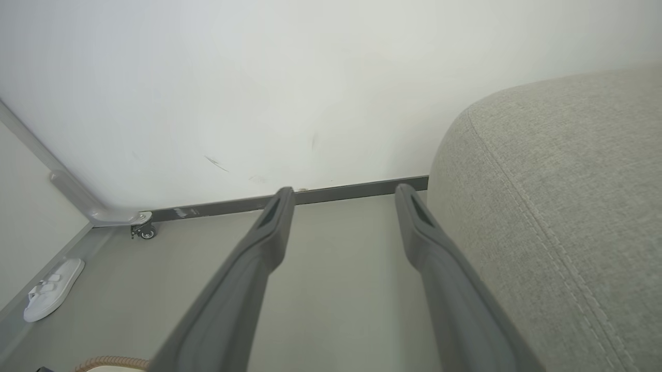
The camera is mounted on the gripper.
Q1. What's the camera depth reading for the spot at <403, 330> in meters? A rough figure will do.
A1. 0.43 m

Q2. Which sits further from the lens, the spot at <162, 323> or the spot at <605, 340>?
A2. the spot at <162, 323>

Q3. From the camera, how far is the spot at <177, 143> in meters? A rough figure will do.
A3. 0.61 m

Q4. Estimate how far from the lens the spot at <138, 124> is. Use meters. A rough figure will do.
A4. 0.58 m

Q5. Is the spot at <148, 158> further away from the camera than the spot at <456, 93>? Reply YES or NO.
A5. YES

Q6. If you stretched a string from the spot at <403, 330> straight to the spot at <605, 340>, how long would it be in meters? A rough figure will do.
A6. 0.36 m

